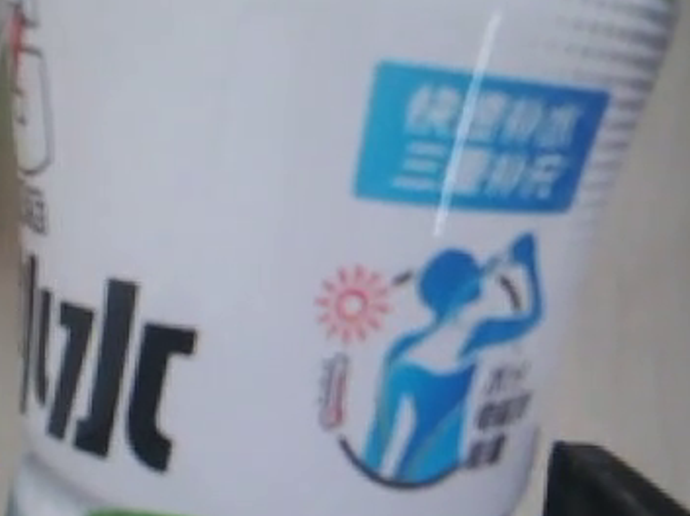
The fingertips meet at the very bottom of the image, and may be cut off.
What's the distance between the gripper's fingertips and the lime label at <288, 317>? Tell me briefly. roughly 48 mm
